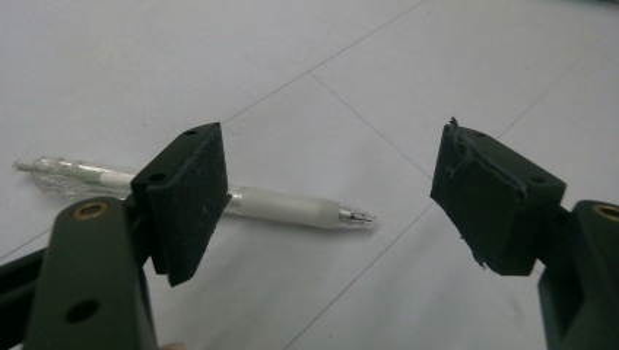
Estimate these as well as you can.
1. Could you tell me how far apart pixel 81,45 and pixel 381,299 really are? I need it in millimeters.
roughly 199 mm
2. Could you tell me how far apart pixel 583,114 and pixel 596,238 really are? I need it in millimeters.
roughly 141 mm
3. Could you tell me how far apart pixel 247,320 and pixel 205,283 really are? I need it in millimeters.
roughly 21 mm
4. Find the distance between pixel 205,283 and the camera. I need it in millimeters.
The camera is 118 mm from pixel 205,283.
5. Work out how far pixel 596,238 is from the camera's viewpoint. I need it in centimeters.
Looks like 6.3 cm.
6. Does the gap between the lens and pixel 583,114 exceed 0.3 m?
no
